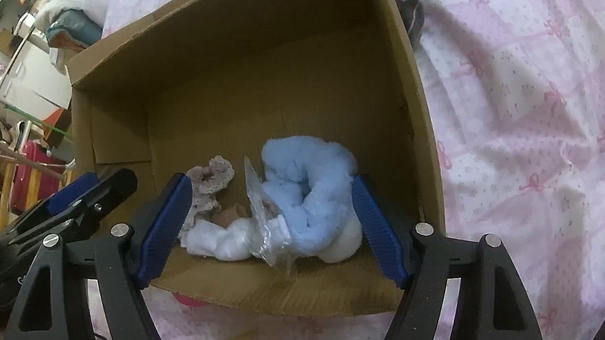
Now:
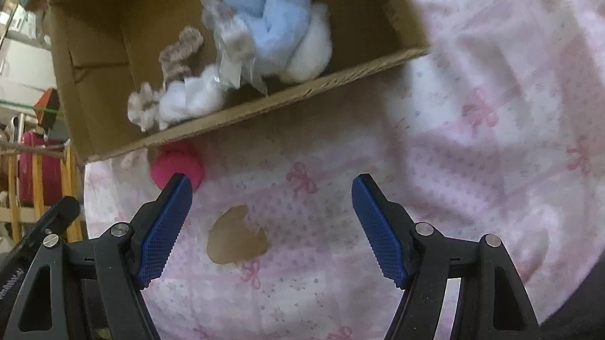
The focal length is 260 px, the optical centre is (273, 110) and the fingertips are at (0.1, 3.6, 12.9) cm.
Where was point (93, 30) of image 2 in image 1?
[118, 123]
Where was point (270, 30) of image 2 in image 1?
[310, 228]
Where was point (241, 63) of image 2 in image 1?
[278, 255]
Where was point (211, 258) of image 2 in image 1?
out of view
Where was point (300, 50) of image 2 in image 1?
[334, 244]
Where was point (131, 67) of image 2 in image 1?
[154, 167]
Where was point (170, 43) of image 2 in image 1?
[199, 165]
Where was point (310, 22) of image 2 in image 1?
[348, 217]
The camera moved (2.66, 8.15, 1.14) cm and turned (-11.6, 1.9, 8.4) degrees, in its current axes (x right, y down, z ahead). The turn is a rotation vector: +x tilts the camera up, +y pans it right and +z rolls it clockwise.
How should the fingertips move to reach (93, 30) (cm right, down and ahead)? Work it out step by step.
Same point in image 1: (118, 123)
Lens distortion: too large to triangulate
Estimated depth: about 23.5 cm
Right of the camera: about -20.7 cm
Down from the camera: about -9.1 cm
From the fingertips = (right, down, depth) - fingertips = (-20.7, -9.1, 23.5) - (0.1, 3.6, 12.9) = (-20.8, -12.7, 10.6) cm
Between the fingers? no
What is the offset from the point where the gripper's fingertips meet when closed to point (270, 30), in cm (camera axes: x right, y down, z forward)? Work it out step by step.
Same point in image 1: (310, 228)
Lens distortion: too large to triangulate
Estimated depth: about 14.0 cm
Right of the camera = (x - centre x) * depth / focal length = (270 - 273) * 14.0 / 260 = -0.2 cm
Down from the camera = (y - centre y) * depth / focal length = (30 - 110) * 14.0 / 260 = -4.3 cm
From the fingertips = (right, down, depth) - fingertips = (-0.2, -4.3, 14.0) - (0.1, 3.6, 12.9) = (-0.3, -7.9, 1.1) cm
Between the fingers? no
